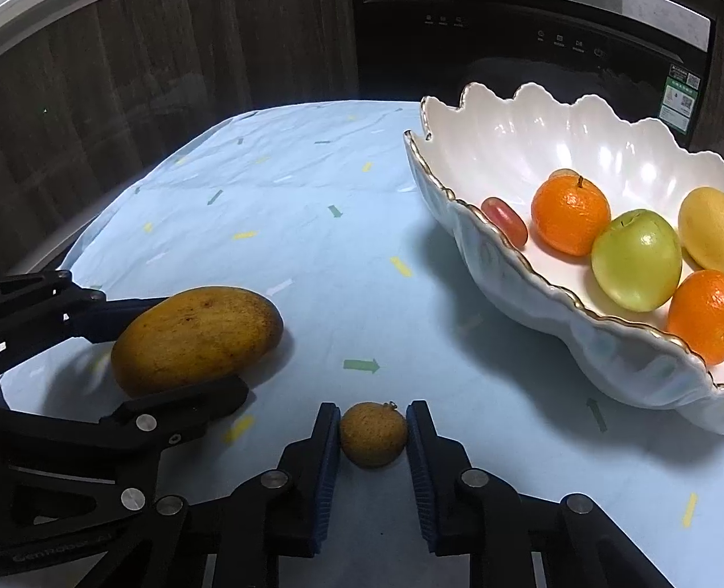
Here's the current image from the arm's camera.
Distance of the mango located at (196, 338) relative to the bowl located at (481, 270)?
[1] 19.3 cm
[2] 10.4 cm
2
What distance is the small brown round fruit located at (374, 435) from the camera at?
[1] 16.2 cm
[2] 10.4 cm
2
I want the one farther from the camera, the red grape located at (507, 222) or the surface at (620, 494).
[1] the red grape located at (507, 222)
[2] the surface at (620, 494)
1
